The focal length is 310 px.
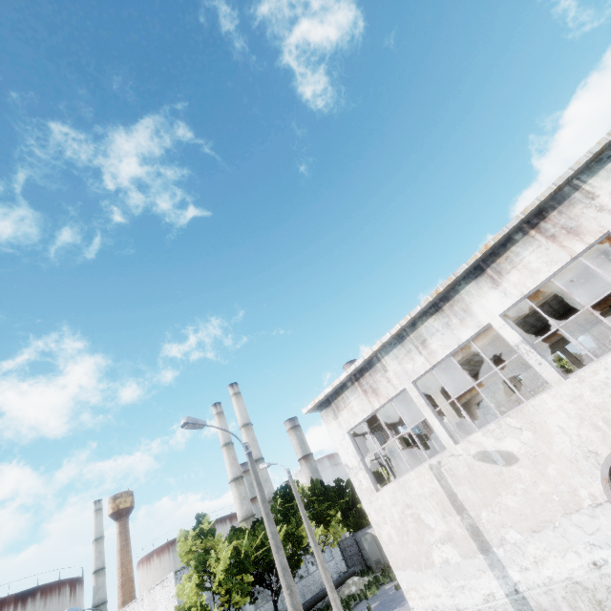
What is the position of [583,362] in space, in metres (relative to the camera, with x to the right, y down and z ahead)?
(24.30, 4.96, 26.67)

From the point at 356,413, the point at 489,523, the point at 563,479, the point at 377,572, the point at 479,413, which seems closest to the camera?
the point at 563,479

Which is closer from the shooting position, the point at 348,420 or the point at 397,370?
the point at 397,370

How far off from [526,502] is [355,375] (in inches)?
284

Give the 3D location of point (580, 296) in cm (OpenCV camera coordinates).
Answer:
(1993, -66, 2211)

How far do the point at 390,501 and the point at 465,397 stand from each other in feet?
51.6

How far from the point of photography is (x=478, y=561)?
9938mm

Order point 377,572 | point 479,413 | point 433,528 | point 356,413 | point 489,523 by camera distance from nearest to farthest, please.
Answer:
point 489,523 < point 433,528 < point 356,413 < point 479,413 < point 377,572

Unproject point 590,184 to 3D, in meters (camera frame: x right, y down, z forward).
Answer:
(8.77, -3.72, 9.40)

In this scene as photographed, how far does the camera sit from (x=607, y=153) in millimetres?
9227

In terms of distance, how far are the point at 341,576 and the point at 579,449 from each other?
3434cm

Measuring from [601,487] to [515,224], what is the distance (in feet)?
26.1

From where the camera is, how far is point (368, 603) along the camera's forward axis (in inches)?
832

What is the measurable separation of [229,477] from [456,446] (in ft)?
173

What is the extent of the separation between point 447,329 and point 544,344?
15.3 m

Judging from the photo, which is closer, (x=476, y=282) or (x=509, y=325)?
(x=509, y=325)

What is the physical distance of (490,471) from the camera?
33.1ft

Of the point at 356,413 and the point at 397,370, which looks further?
the point at 356,413

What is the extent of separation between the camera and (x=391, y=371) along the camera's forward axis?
13102mm

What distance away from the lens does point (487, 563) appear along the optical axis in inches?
385

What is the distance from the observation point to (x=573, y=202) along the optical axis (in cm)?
962

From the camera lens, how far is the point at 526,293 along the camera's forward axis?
1013 centimetres

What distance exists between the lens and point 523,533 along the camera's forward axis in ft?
30.4
